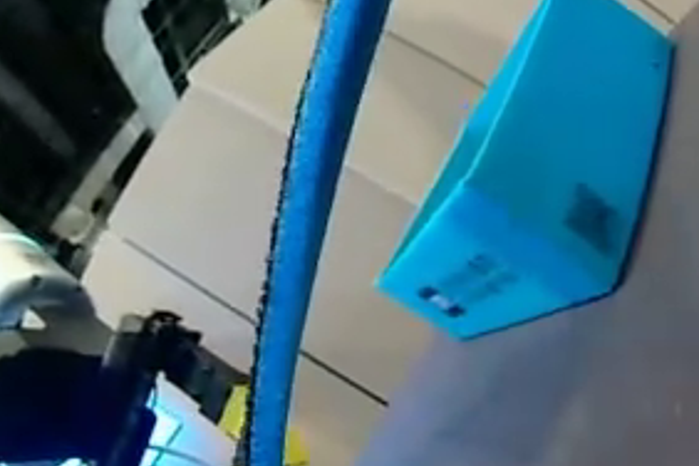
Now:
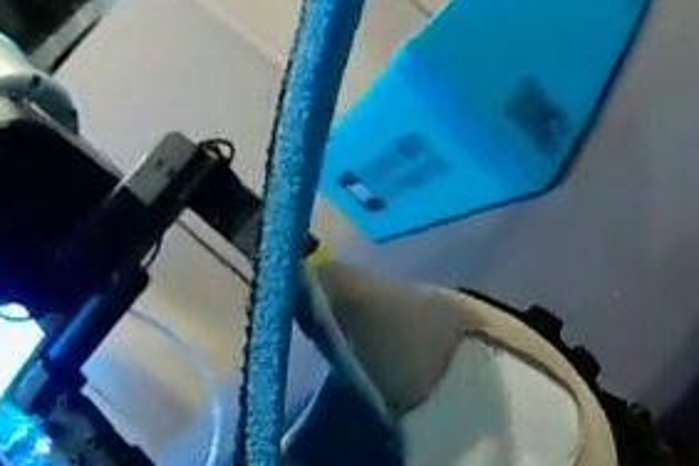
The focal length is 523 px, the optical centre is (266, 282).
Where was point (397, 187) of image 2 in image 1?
[474, 296]
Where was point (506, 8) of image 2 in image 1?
[547, 114]
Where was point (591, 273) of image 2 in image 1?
[658, 387]
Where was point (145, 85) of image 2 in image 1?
[207, 197]
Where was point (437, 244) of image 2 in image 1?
[519, 346]
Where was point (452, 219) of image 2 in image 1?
[529, 317]
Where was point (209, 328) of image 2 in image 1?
[308, 424]
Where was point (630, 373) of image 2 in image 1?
out of view
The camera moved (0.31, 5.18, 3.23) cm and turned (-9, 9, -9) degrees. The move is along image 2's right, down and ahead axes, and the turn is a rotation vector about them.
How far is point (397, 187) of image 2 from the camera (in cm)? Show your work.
Same point in image 1: (474, 296)
Lens distortion: too large to triangulate
Depth ≈ 49.0 cm
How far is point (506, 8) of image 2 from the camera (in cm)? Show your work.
Same point in image 1: (547, 114)
Lens distortion: too large to triangulate
Depth ≈ 31.9 cm
